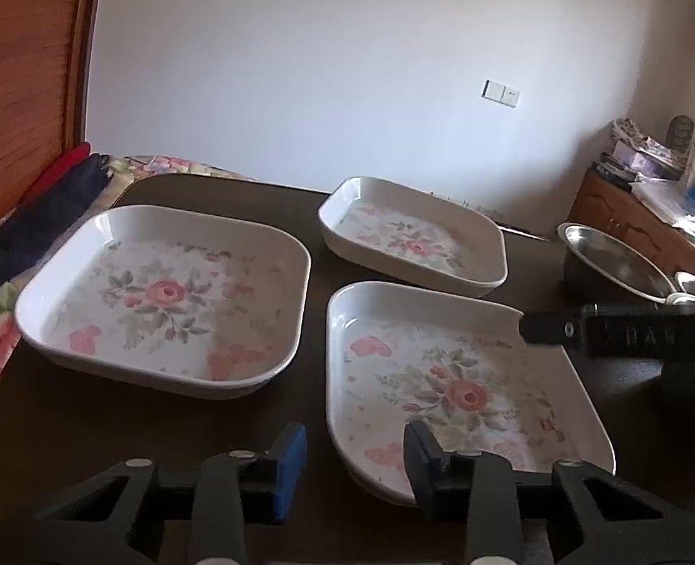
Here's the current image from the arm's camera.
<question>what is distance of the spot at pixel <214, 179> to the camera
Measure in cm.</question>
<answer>Approx. 39.3 centimeters.</answer>
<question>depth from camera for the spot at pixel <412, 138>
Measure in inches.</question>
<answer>Approx. 76.3 inches.</answer>
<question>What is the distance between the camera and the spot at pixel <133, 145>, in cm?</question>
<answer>Approx. 189.1 centimeters.</answer>
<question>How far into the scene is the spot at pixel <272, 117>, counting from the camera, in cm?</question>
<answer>Approx. 187.7 centimeters.</answer>
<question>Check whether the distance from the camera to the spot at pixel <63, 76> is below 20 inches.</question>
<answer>No.</answer>
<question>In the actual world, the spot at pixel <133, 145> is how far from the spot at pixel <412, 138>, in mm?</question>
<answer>Approx. 1242 millimeters.</answer>
